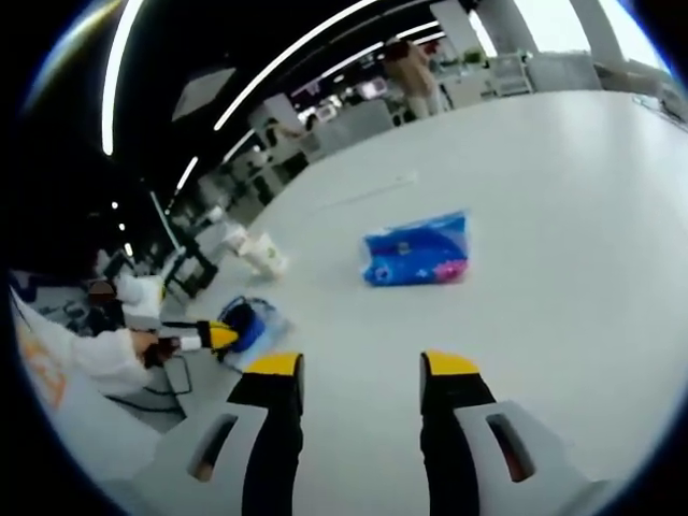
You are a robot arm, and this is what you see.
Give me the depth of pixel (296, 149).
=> Roughly 3117 mm.
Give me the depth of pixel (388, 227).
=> Roughly 357 mm.
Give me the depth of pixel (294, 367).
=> Roughly 88 mm.
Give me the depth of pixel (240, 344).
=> Roughly 295 mm.
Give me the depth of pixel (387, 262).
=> Roughly 282 mm.
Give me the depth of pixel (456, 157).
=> Roughly 418 mm.
